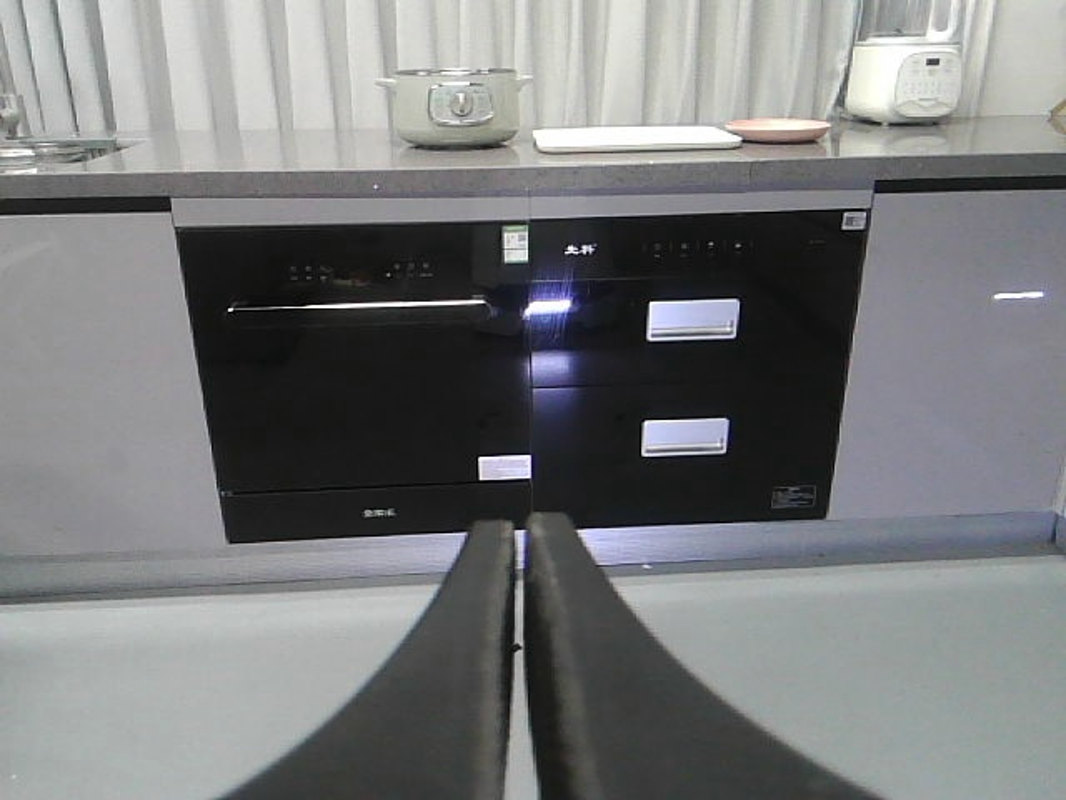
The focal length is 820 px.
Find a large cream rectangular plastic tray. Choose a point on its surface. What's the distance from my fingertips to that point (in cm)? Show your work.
Where the fingertips would meet: pixel (515, 569), depth ≈ 12.0 cm
Large cream rectangular plastic tray: pixel (612, 137), depth ≈ 162.3 cm
Forward = object depth − fingertip depth = 162.3 − 12.0 = 150.3 cm
Right of the fingertips ≈ 19.3 cm
Down from the fingertips ≈ -47.5 cm
Straight-line distance = √(forward² + right² + down²) = √(150.3² + 19.3² + (-47.5)²) = 158.8 cm
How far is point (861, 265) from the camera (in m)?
1.44
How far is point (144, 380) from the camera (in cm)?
144.3
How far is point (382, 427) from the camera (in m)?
1.51
